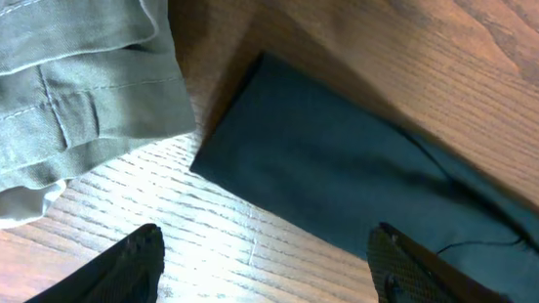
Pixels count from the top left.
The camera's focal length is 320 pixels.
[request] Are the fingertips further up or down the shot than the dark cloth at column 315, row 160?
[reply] down
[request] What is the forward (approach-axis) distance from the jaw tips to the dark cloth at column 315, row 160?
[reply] 7.6 centimeters
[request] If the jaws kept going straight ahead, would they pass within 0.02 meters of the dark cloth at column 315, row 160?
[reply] nope
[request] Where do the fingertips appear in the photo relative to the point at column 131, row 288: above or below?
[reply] above
